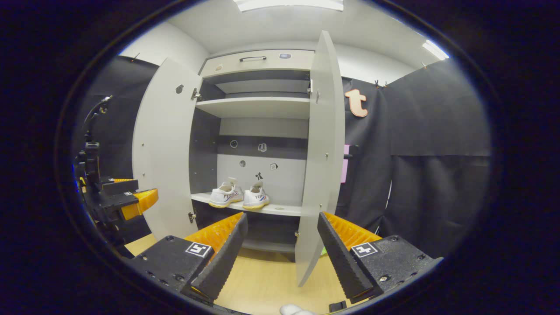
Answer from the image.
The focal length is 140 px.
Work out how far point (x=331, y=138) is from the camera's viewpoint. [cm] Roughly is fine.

20

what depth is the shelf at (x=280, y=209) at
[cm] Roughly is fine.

54

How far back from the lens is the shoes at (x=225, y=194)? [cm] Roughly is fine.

46

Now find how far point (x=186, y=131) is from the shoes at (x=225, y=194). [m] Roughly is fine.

0.33

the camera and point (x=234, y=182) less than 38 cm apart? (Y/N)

N

